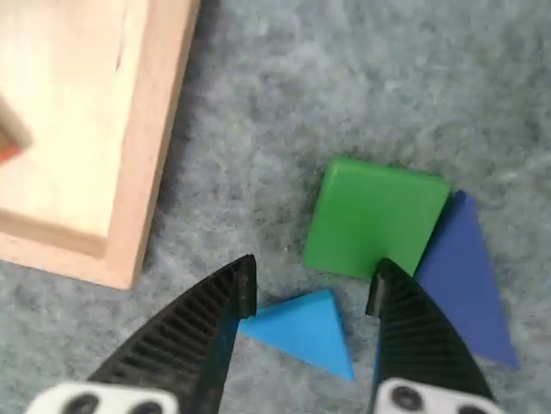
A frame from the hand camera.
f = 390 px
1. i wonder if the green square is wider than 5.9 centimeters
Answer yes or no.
no
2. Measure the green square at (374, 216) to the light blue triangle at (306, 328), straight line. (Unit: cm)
about 4.6 centimeters
